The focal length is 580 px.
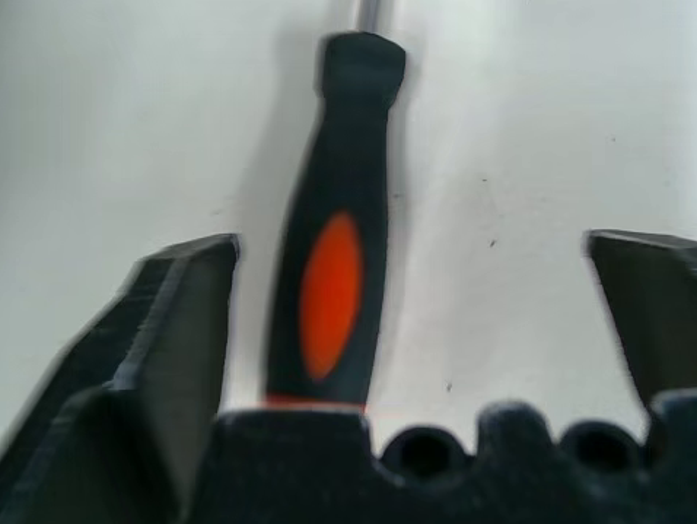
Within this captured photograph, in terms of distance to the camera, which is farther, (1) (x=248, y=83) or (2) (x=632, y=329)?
(1) (x=248, y=83)

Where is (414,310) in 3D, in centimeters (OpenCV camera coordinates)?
(1.7, 1.2, 14.6)

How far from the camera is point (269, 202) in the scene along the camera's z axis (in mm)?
146

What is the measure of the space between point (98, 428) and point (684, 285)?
0.073m

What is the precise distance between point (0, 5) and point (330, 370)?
12.5 centimetres

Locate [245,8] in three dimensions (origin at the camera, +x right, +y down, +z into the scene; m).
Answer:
(-0.028, -0.069, 0.154)

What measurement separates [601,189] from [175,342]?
12.8cm

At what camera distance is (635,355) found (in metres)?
0.088

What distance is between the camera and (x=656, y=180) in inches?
6.18

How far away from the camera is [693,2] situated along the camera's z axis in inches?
6.50

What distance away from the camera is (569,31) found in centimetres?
16.1

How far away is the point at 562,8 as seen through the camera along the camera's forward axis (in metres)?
0.162

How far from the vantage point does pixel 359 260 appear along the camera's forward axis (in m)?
0.142

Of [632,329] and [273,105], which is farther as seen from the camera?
[273,105]

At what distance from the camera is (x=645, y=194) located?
15.6 cm

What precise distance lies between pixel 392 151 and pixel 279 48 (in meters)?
0.041

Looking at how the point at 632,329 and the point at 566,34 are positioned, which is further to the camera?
the point at 566,34

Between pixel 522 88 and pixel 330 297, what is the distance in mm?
81

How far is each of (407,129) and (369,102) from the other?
13mm

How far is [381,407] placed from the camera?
0.142m

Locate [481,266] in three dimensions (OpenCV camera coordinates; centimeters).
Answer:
(3.5, 0.1, 15.0)
